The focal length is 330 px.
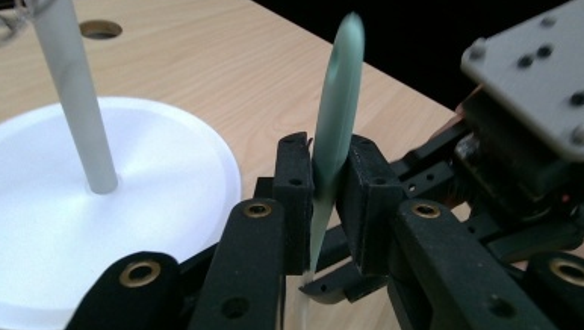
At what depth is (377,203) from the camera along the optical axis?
8.2 centimetres

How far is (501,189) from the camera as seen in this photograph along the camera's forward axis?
0.466 feet

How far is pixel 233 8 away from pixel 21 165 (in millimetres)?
388

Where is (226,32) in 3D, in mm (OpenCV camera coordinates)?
(-93, -188, 467)

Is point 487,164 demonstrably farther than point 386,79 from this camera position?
No

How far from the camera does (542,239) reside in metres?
0.13

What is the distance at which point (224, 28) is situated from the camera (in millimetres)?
475

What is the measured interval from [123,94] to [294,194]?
12.56 inches

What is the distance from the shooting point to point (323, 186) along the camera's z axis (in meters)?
0.10

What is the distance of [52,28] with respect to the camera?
0.16m

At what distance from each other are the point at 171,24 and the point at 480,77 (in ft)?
1.41

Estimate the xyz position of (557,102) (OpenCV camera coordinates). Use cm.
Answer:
(9.2, -2.2, 11.0)

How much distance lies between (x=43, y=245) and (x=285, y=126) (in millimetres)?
229

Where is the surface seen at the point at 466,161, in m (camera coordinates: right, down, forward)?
(0.084, -0.002, 0.155)

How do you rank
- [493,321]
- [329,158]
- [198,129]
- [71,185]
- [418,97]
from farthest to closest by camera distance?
[418,97], [198,129], [71,185], [329,158], [493,321]

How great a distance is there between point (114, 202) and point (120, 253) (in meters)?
0.04

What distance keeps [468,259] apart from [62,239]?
24.6 cm

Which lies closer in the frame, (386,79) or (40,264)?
(40,264)

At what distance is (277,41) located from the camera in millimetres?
481

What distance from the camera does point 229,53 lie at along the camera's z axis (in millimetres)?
433

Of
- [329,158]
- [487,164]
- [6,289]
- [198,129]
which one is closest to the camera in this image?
[329,158]

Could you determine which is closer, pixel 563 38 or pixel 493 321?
pixel 493 321

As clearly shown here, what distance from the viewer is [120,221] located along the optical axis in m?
0.24
